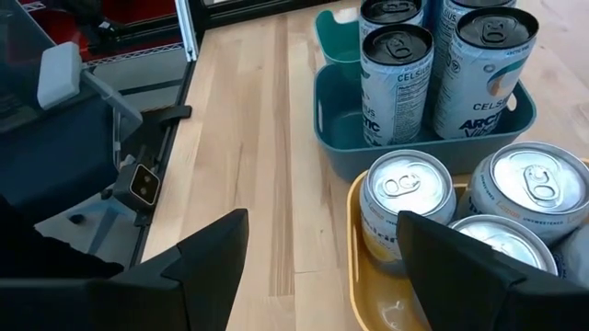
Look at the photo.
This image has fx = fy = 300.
<question>What move in the gripper's own frame would carry the fingertips to the can at pixel (398, 45), in cm? Round it.</question>
<answer>That's 7 cm to the right, 6 cm up and 16 cm forward.</answer>
